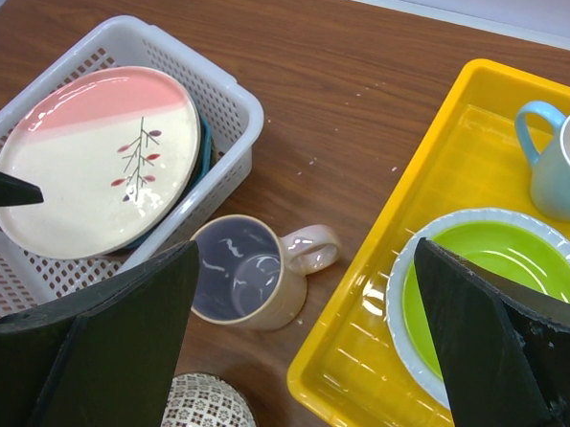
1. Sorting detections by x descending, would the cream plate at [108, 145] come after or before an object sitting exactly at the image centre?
after
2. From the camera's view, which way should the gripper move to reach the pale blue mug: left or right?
right
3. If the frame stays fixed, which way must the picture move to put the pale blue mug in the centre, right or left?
left
